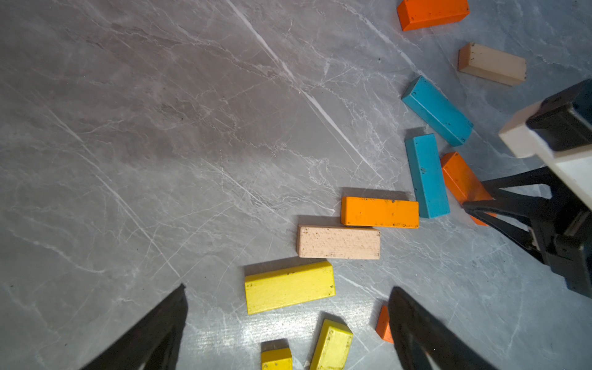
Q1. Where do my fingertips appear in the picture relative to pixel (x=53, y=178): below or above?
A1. below

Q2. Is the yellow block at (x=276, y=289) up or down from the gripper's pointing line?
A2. down

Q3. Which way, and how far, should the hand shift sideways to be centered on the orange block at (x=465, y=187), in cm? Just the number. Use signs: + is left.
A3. -21.1

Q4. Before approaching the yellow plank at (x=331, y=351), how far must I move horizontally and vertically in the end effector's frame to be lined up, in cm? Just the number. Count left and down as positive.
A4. (-4.2, 14.5)

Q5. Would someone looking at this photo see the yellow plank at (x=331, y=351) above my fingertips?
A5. no

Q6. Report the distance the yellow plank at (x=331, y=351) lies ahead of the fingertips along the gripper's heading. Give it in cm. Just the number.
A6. 5.0

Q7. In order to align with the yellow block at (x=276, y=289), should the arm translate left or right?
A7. left

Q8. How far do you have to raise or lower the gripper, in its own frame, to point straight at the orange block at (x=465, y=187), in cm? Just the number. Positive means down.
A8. 2.9

